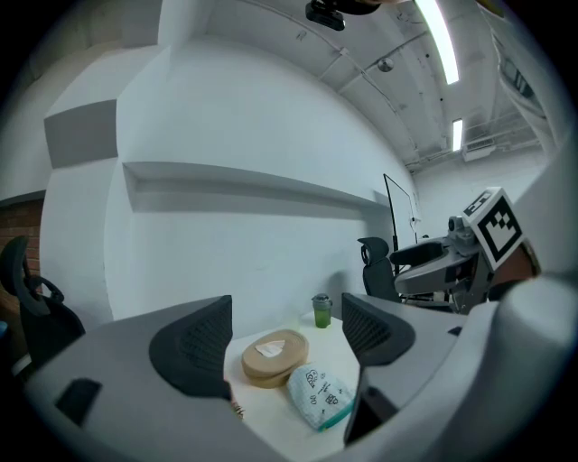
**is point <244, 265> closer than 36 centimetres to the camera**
No.

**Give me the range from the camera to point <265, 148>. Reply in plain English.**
The distance from the camera to point <265, 148> comes out to 58.0 centimetres.

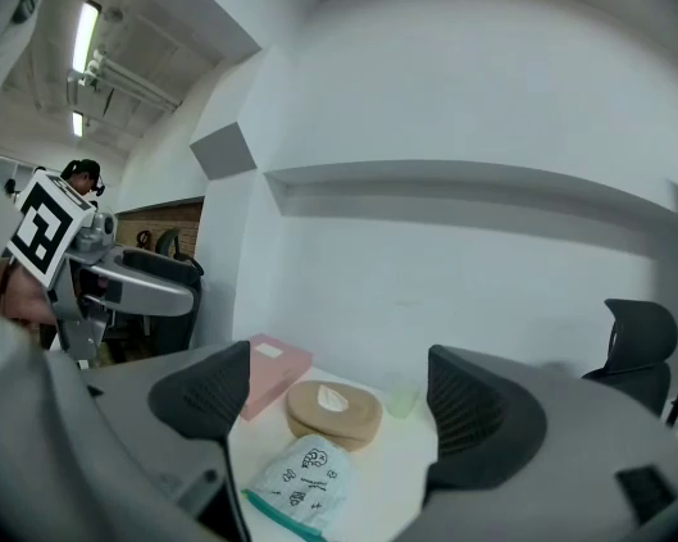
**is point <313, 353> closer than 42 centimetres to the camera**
No.

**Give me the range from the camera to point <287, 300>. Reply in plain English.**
The distance from the camera to point <287, 300> comes out to 83.0 centimetres.

